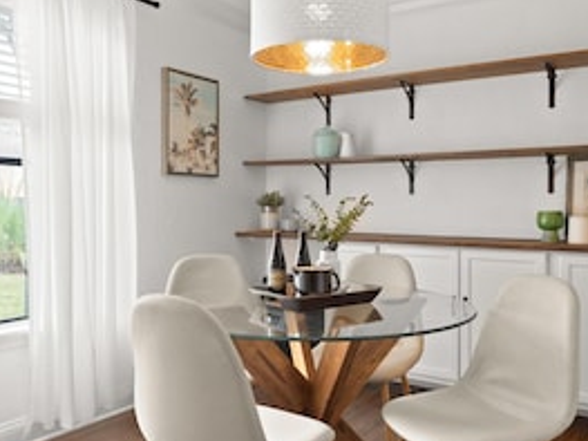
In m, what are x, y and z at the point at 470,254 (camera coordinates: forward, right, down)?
(3.57, 1.03, 0.19)

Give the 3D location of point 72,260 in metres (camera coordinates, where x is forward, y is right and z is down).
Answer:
(3.23, -1.15, 0.21)

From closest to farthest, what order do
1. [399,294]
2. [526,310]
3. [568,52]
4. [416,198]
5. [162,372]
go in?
1. [162,372]
2. [526,310]
3. [399,294]
4. [568,52]
5. [416,198]

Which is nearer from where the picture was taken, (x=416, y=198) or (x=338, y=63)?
(x=338, y=63)

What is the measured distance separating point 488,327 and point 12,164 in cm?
246

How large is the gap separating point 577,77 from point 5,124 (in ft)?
10.4

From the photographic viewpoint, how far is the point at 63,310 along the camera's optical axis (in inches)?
124

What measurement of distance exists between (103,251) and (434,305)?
1.86 meters

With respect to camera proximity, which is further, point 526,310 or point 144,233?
point 144,233

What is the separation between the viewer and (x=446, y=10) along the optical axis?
4036 mm

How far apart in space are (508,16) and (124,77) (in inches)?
93.3

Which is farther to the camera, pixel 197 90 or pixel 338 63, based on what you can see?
pixel 197 90

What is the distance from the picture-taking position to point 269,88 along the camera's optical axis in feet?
15.7

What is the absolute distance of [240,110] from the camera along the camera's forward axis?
4.58 meters

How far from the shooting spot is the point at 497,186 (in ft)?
12.6

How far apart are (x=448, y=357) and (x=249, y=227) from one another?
1.79 metres

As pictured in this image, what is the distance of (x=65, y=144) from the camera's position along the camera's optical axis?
3170mm

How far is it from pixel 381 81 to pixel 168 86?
1360mm

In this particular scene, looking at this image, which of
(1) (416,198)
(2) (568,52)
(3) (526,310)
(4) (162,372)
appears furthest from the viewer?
(1) (416,198)

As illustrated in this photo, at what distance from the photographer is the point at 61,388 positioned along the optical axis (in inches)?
125

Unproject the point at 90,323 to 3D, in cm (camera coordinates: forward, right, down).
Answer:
(331, -108, 55)

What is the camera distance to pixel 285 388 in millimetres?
2241

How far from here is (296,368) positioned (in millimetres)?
2272
